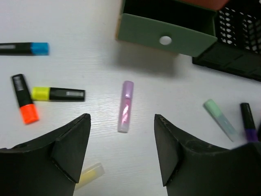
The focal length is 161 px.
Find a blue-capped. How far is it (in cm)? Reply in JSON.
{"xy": [24, 48], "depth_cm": 34.4}
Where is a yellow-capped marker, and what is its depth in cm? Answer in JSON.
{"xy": [59, 94], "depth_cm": 33.1}
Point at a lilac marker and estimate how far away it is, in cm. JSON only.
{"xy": [125, 106], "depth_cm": 35.7}
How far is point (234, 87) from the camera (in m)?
0.456
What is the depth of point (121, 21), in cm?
27.9
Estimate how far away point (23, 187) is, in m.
0.061
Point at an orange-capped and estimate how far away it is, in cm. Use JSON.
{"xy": [24, 104], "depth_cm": 31.1}
